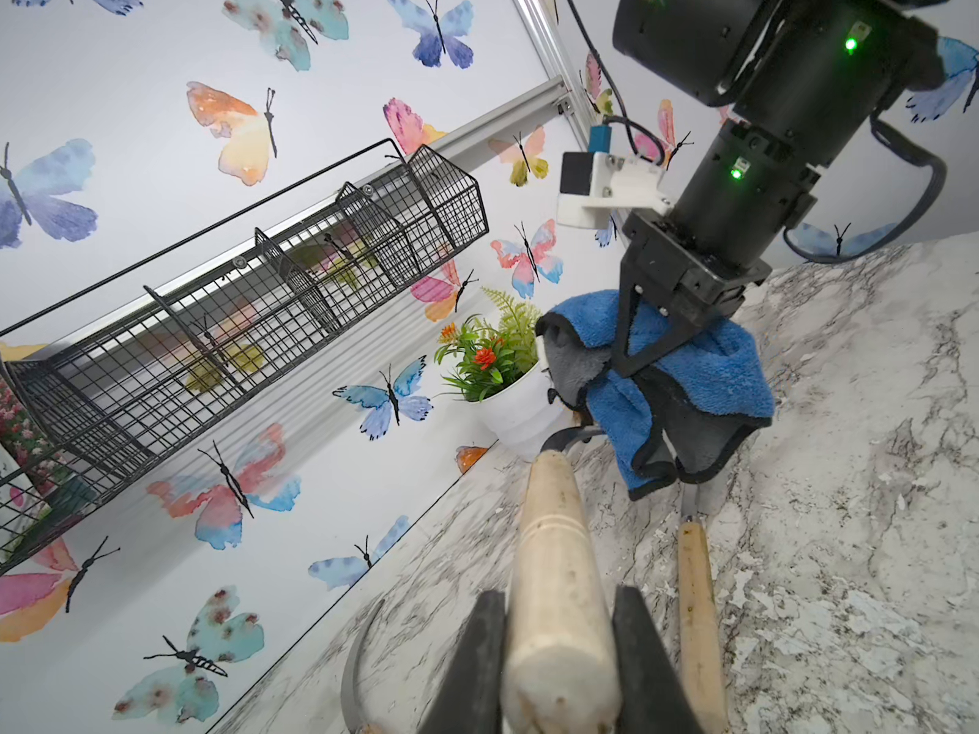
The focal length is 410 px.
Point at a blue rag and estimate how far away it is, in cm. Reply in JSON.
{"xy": [699, 399], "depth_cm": 24.3}
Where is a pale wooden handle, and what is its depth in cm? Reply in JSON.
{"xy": [703, 684], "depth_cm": 23.4}
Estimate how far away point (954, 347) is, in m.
0.349
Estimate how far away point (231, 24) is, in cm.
49.0
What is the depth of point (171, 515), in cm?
48.5
